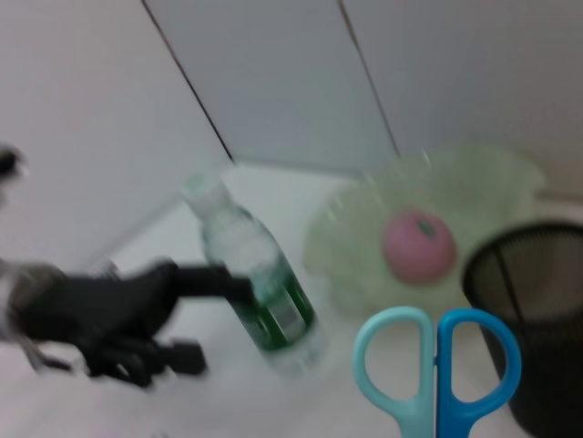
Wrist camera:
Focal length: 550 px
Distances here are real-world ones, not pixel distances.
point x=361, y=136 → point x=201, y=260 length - 10.6 in.
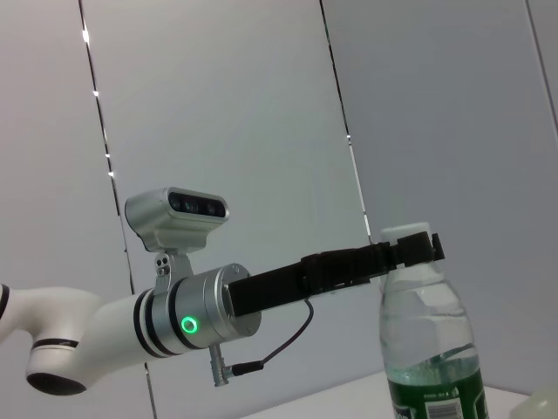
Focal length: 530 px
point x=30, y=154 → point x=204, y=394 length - 16.8 in.
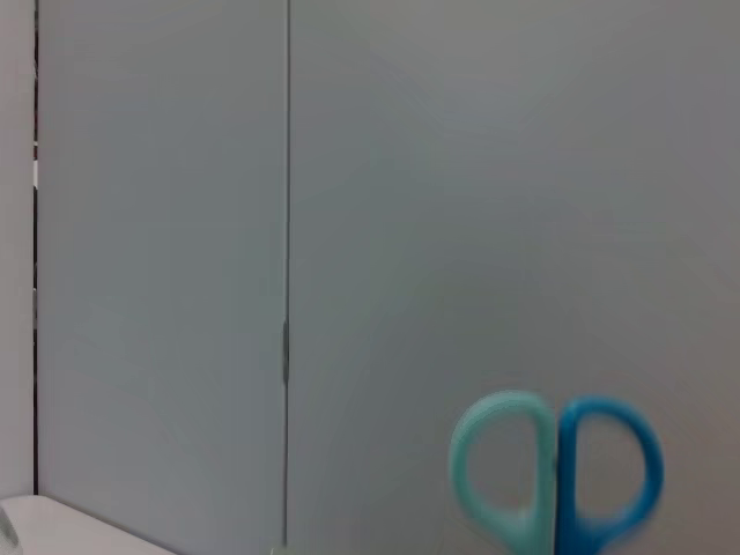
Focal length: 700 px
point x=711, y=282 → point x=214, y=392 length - 15.8 in.
